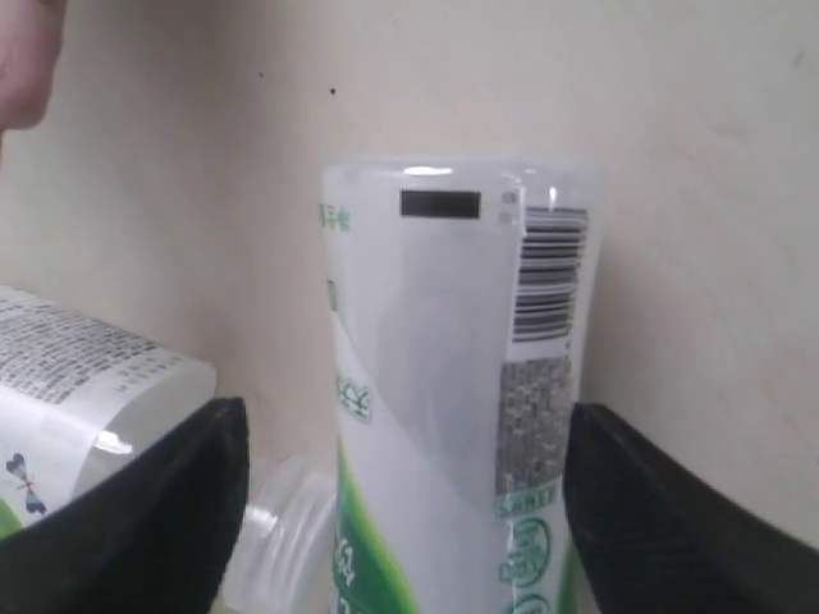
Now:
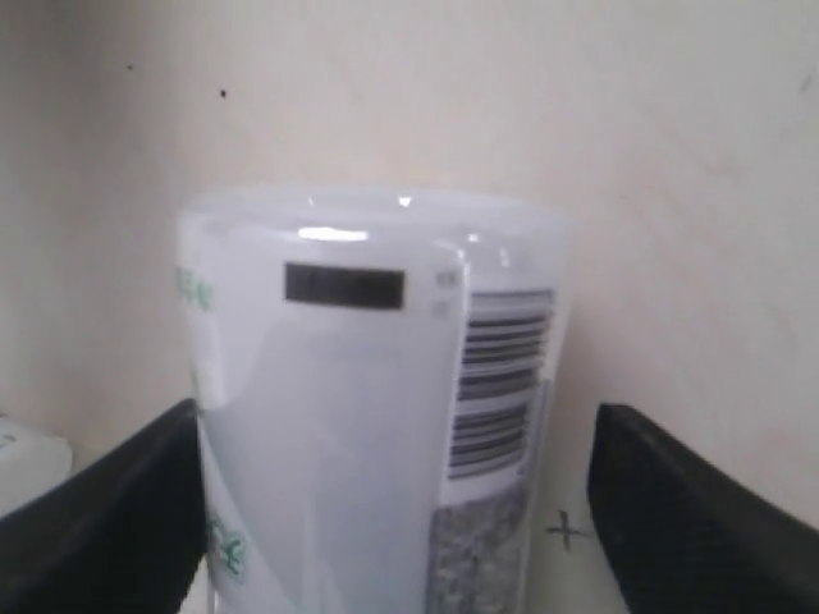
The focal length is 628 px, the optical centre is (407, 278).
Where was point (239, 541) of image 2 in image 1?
[367, 392]
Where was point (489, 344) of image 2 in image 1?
[540, 245]
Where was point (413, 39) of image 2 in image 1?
[479, 39]
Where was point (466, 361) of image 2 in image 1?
[524, 256]
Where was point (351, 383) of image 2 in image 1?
[445, 270]
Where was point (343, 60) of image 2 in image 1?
[424, 59]
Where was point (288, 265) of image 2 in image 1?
[403, 191]
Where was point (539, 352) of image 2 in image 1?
[577, 255]
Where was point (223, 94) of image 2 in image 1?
[332, 91]
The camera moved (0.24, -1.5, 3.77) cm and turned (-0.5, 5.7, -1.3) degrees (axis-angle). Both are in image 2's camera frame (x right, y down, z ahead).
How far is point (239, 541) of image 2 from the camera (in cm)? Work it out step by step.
In image 1: (367, 392)
Lens distortion: small
Without the rotation = (367, 392) rotated by (0.5, -5.7, 1.3) degrees = (301, 386)
Parallax in y = 386 - 541 = -155 px
Pixels from centre = 386 - 278 = 108 px
Depth = (focal length · move down - pixels from centre · move ahead) / parallax = (628 · (-1.5) - 108 · 3.77) / (-155) = (-942 - 407.16) / (-155) = -1349.16 / (-155) = 8.7 cm
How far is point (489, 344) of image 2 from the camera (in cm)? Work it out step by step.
In image 1: (540, 245)
Lens distortion: small
Without the rotation = (540, 245) rotated by (0.5, -5.7, 1.3) degrees = (477, 242)
Parallax in y = 242 - 344 = -102 px
Pixels from centre = 242 - 278 = -36 px
Depth = (focal length · move down - pixels from centre · move ahead) / parallax = (628 · (-1.5) - (-36) · 3.77) / (-102) = (-942 - (-135.72)) / (-102) = -806.28 / (-102) = 7.9 cm
